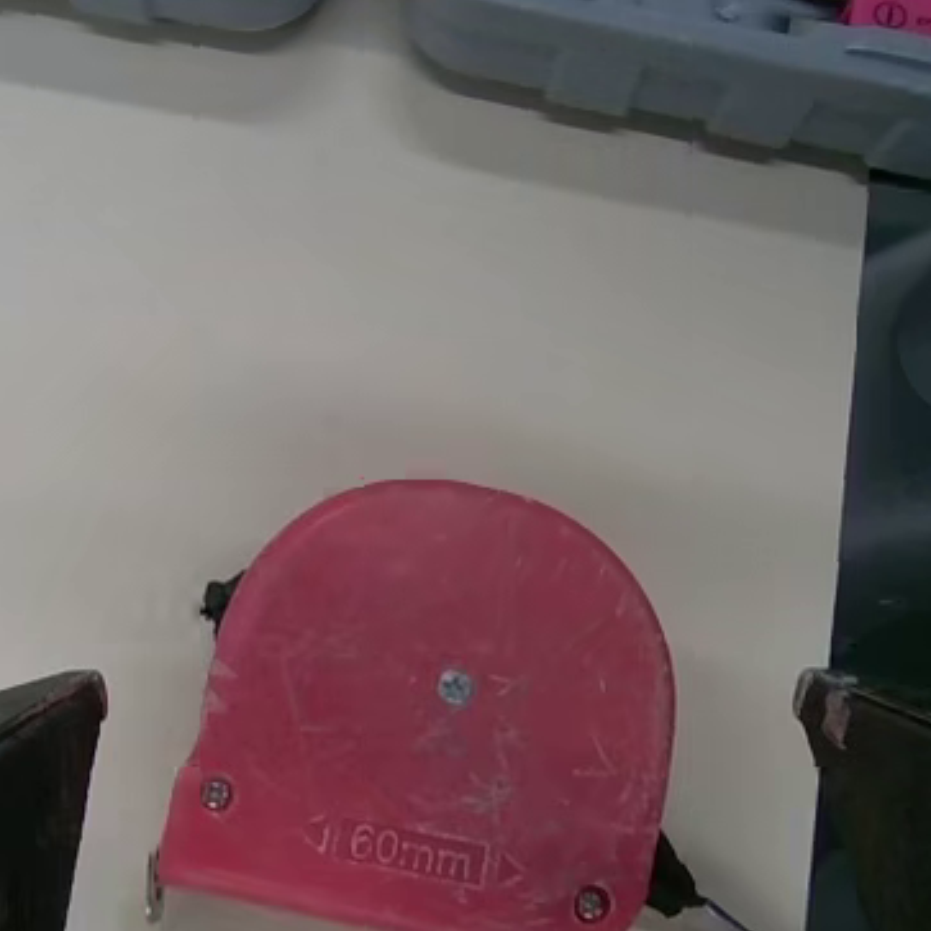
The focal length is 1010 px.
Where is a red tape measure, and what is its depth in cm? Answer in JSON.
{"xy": [429, 716], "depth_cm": 12.4}
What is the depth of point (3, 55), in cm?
15.7
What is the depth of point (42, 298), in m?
0.149
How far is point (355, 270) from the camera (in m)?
0.153
